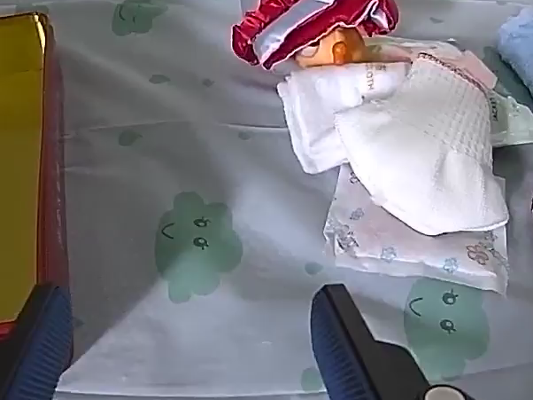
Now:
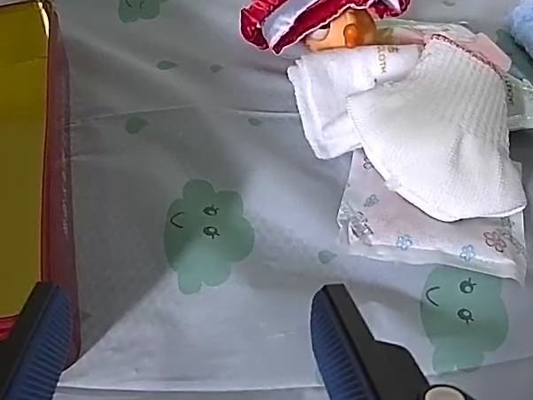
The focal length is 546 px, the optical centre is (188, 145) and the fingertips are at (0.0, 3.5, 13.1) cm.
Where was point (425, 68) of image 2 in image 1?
[411, 86]
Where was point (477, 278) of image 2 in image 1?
[459, 289]
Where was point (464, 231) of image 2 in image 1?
[447, 245]
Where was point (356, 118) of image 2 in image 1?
[343, 134]
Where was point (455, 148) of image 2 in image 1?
[439, 164]
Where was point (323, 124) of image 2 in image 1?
[311, 139]
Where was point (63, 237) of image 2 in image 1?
[57, 245]
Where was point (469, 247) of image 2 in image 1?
[452, 259]
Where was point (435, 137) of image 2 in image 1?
[420, 153]
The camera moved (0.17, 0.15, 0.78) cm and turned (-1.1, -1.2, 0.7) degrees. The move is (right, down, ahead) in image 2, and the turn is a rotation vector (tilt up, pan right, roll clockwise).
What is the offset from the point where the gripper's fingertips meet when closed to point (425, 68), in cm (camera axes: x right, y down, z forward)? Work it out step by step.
Same point in image 1: (411, 86)
Lens distortion: too large to triangulate
Depth by eye ~ 25.7 cm
Right of the camera ~ 12.1 cm
Down from the camera ~ -3.9 cm
From the fingertips = (right, down, depth) - fingertips = (12.1, -3.9, 25.7) - (0.0, 3.5, 13.1) = (12.1, -7.4, 12.6) cm
If I closed now, would that point be between the fingertips? no
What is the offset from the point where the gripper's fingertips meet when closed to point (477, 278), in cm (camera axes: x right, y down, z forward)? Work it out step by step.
Same point in image 1: (459, 289)
Lens distortion: too large to triangulate
Depth by eye ~ 23.3 cm
Right of the camera ~ 14.1 cm
Down from the camera ~ 6.4 cm
From the fingertips = (right, down, depth) - fingertips = (14.1, 6.4, 23.3) - (0.0, 3.5, 13.1) = (14.1, 2.9, 10.2) cm
If I closed now, would that point be between the fingertips? no
